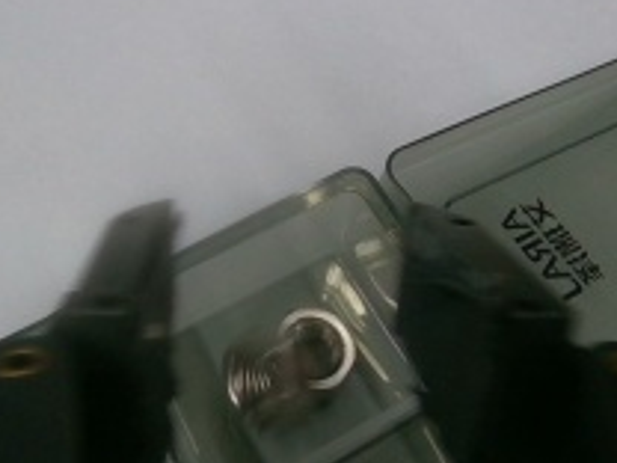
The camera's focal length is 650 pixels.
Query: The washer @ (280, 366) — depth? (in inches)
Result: approx. 6.4 in
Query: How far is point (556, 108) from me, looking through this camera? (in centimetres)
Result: approx. 20.1 cm
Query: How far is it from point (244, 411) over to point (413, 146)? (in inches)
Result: approx. 3.6 in
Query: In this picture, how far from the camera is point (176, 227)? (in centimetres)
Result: approx. 18.2 cm
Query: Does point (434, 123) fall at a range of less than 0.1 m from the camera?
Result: no
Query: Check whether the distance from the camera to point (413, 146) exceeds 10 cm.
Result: yes
